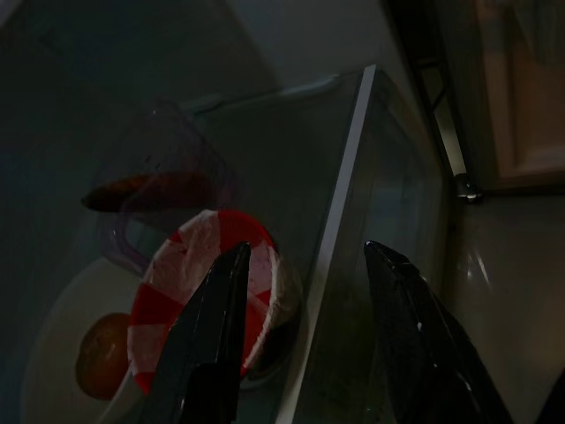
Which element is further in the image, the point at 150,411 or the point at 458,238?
the point at 458,238

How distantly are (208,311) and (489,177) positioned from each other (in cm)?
53.5

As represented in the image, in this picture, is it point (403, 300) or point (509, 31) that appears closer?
point (403, 300)

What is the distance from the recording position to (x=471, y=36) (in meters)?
0.315

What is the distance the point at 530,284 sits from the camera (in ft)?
1.597

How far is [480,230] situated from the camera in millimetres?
556

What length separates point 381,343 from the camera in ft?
0.299

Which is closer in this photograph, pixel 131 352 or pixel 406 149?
pixel 131 352

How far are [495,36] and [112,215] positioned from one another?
36.7 centimetres

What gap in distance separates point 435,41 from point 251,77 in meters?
0.206

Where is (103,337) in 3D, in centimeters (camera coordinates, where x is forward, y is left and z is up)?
(28.8, 14.8, -10.4)

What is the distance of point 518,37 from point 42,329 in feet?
1.692

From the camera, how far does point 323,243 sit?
291 millimetres

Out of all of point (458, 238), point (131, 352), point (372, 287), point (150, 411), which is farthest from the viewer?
point (458, 238)

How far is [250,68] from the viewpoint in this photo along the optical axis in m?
0.413

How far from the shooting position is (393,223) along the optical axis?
44.0 cm

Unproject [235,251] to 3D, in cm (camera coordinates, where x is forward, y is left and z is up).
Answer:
(10.2, 1.4, -1.1)

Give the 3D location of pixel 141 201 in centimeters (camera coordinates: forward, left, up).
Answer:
(28.6, 11.5, 0.9)

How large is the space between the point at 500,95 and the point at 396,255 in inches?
14.60

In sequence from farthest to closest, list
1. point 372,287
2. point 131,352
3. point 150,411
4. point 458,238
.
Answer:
1. point 458,238
2. point 131,352
3. point 372,287
4. point 150,411

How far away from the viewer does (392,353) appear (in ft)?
0.275

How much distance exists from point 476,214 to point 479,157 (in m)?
0.139

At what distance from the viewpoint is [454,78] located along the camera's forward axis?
1.203 feet
